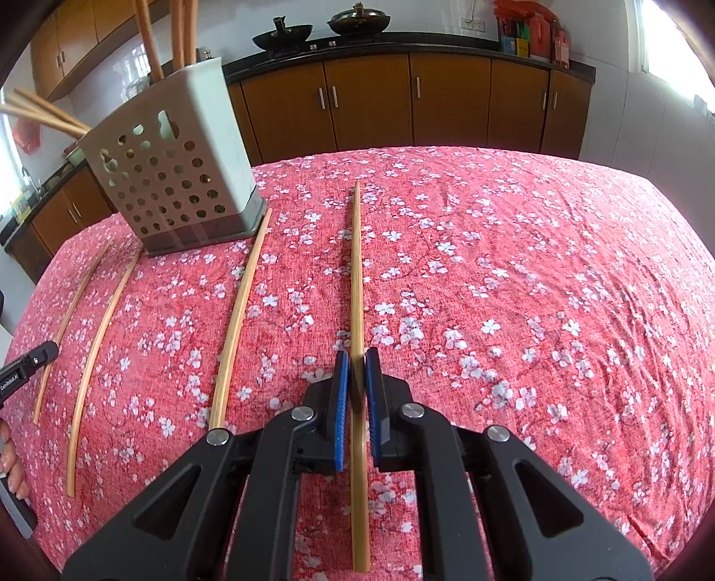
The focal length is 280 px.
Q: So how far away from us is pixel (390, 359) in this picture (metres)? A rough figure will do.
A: 0.13 m.
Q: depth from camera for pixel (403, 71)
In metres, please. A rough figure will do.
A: 0.93 m.
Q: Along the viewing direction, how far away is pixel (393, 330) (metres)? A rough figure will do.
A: 0.14 m.
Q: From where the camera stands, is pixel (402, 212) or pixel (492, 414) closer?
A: Pixel (492, 414).
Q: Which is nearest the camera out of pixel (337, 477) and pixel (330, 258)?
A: Pixel (337, 477).
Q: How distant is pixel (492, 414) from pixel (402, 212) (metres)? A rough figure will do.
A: 0.16 m.
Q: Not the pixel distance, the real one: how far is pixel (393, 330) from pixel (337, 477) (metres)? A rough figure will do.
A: 0.08 m.
